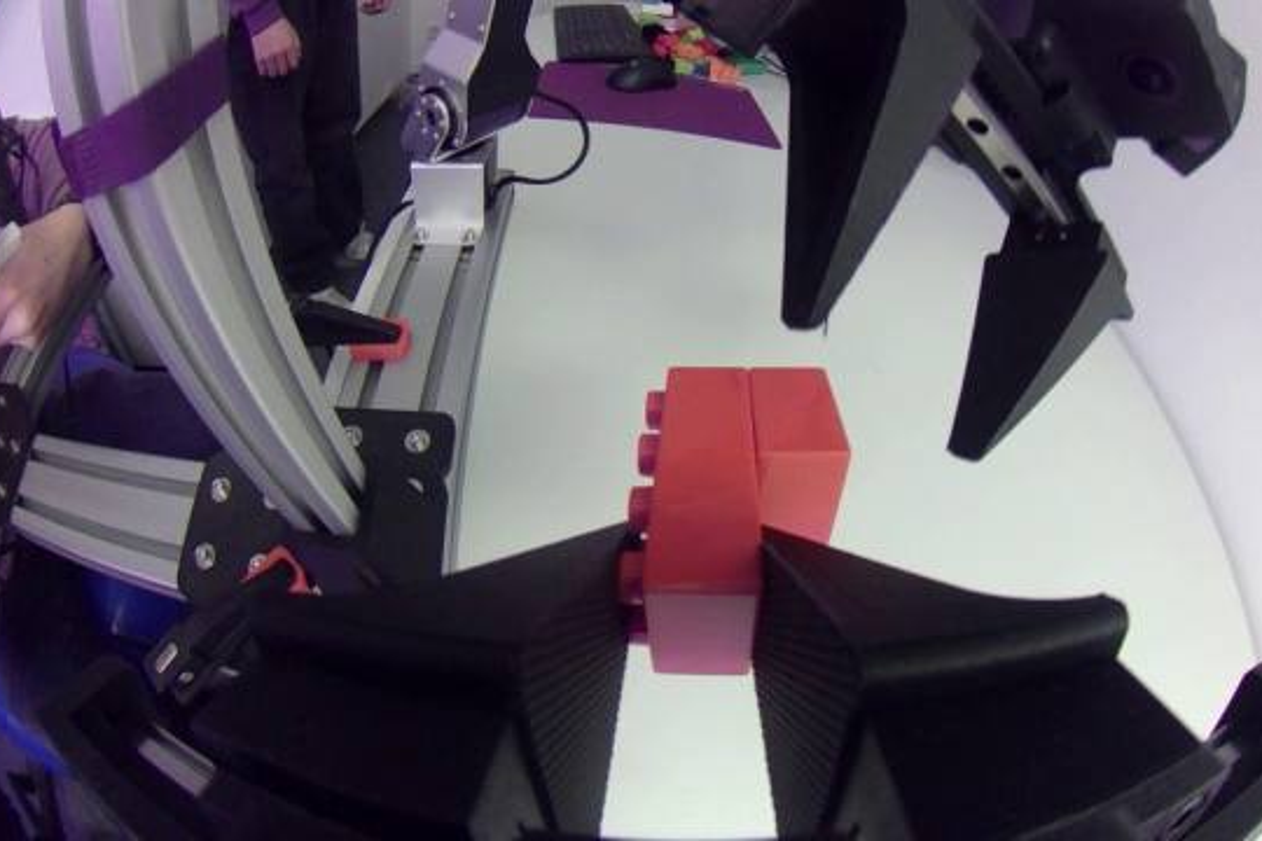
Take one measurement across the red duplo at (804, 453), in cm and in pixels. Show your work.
Real span ≈ 2.2 cm
Endpoints: (757, 458), (848, 450)
Span in the image = sqrt((848 - 757)^2 + (458 - 450)^2) = 91 px
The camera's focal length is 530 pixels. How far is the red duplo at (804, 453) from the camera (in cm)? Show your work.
Distance = focal length * real span / span in the image = 530 * 2.2 / 91 = 12.8 cm
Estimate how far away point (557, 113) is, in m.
0.61
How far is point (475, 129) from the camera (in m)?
0.31
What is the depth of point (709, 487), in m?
0.11
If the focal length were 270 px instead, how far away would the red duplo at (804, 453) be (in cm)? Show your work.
Distance = focal length * real span / span in the image = 270 * 2.2 / 91 = 6.5 cm
